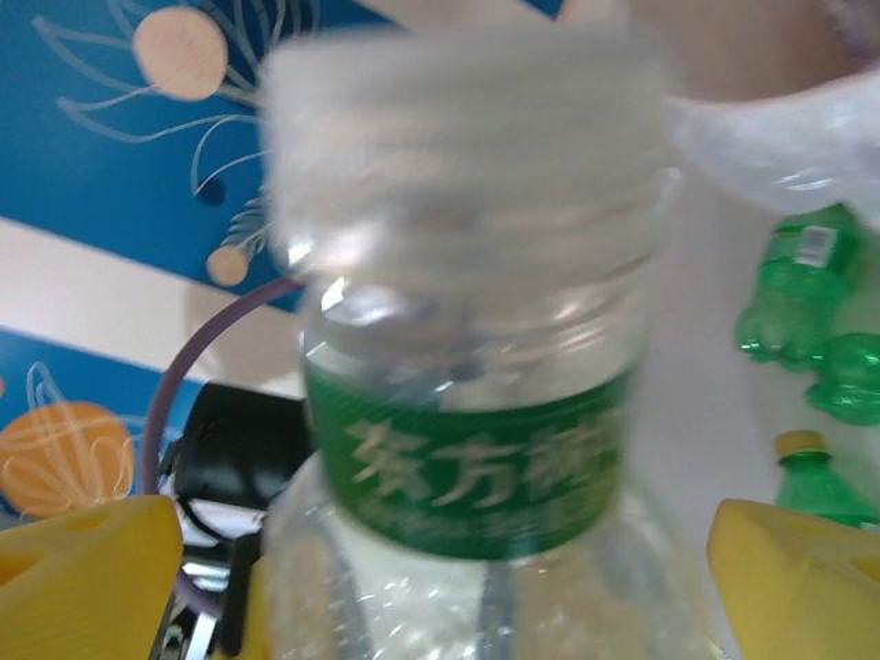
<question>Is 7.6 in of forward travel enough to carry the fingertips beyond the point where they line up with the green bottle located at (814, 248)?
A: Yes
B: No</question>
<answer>B</answer>
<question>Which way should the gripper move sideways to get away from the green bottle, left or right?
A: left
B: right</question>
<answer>A</answer>
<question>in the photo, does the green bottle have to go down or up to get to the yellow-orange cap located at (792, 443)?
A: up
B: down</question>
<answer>B</answer>
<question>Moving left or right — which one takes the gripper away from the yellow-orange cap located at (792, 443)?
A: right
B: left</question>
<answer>B</answer>
